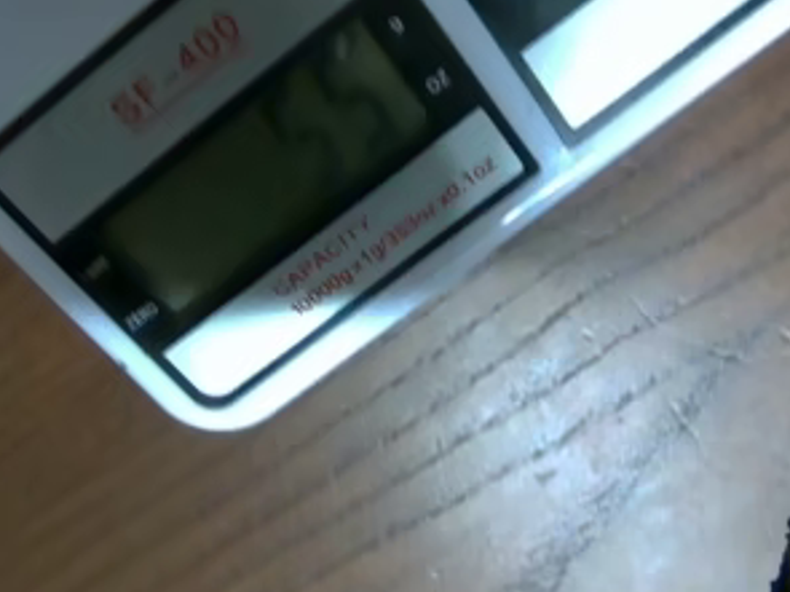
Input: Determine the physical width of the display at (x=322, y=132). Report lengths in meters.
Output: About 0.021m.
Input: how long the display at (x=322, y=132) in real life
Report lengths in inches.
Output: Probably 2.0in.
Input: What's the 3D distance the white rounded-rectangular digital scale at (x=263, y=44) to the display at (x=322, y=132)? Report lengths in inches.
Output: Close to 0.6in.
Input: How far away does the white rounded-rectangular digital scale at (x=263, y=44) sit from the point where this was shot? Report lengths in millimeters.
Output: About 128mm.
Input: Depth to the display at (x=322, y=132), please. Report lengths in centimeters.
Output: 13.3cm or so.
